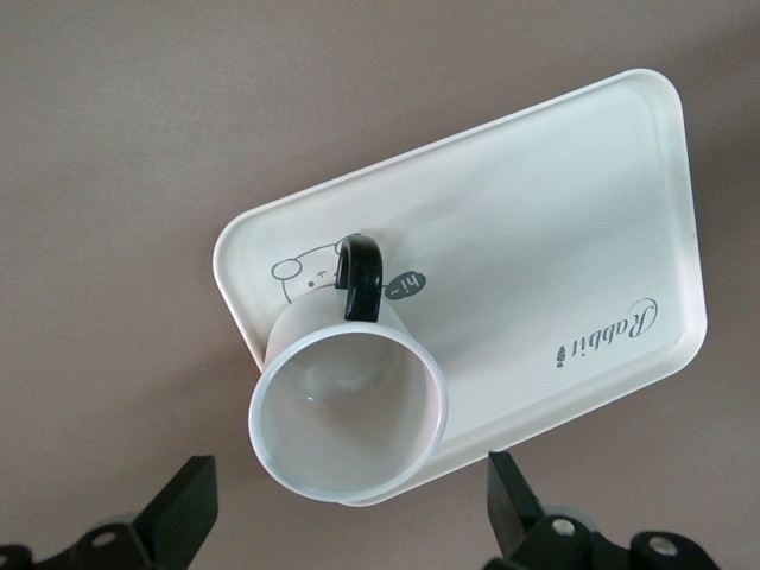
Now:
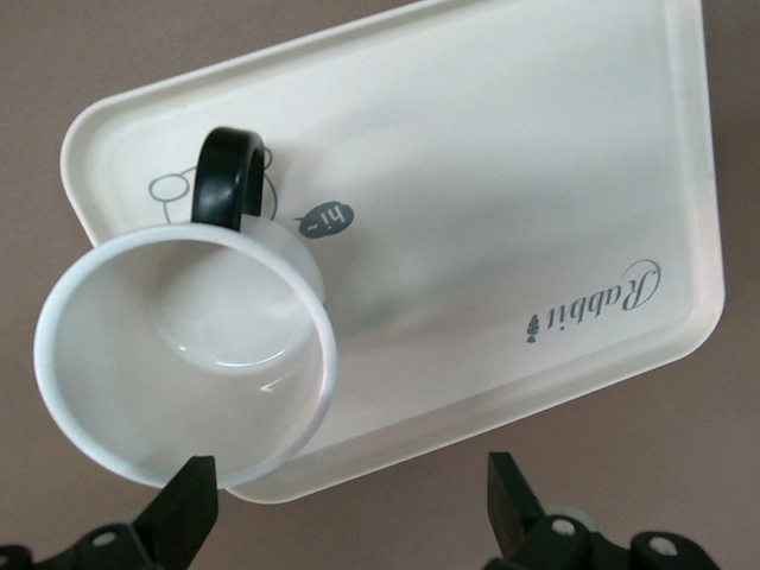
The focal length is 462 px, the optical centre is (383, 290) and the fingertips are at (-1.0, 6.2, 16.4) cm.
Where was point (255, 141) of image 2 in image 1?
[378, 249]
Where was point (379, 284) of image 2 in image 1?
[444, 331]
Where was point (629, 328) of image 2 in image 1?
[635, 351]
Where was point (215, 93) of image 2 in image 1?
[324, 197]
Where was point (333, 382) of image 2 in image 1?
[444, 417]
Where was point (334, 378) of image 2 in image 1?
[445, 413]
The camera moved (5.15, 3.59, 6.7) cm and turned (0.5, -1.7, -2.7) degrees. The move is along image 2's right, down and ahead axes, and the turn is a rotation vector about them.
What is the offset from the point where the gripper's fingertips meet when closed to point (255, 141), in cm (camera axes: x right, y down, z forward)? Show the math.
Match in image 1: (378, 249)
Lens distortion: small
Without the rotation = (378, 249) rotated by (-0.5, 1.7, 2.7) degrees = (394, 253)
Shift in x = 394 - 255 = 139 px
Pixels from centre = 394 - 383 = 11 px
Depth = (focal length · move right - pixels from centre · move ahead) / shift = (462 · 5.15 - 11 · 6.7) / 139 = (2379.3 - 73.7) / 139 = 2305.6 / 139 = 16.6 cm
Right of the camera = (x - centre x) · depth / focal length = (255 - 383) · 16.6 / 462 = -4.6 cm
Down from the camera = (y - centre y) · depth / focal length = (141 - 290) · 16.6 / 462 = -5.4 cm
From the fingertips = (right, down, depth) - fingertips = (-4.6, -5.4, 16.6) - (-1.0, 6.2, 16.4) = (-3.6, -11.6, 0.2) cm
Between the fingers? no
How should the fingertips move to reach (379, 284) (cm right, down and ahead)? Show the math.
Match in image 1: (444, 331)
Lens distortion: small
Without the rotation = (444, 331) rotated by (-0.5, 1.7, 2.7) degrees = (456, 338)
Shift in x = 456 - 379 = 77 px
Pixels from centre = 456 - 383 = 73 px
Depth = (focal length · move right - pixels from centre · move ahead) / shift = (462 · 5.15 - 73 · 6.7) / 77 = (2379.3 - 489.1) / 77 = 1890.2 / 77 = 24.5 cm
Right of the camera = (x - centre x) · depth / focal length = (379 - 383) · 24.5 / 462 = -0.2 cm
Down from the camera = (y - centre y) · depth / focal length = (284 - 290) · 24.5 / 462 = -0.3 cm
From the fingertips = (right, down, depth) - fingertips = (-0.2, -0.3, 24.5) - (-1.0, 6.2, 16.4) = (0.8, -6.5, 8.1) cm
Between the fingers? no
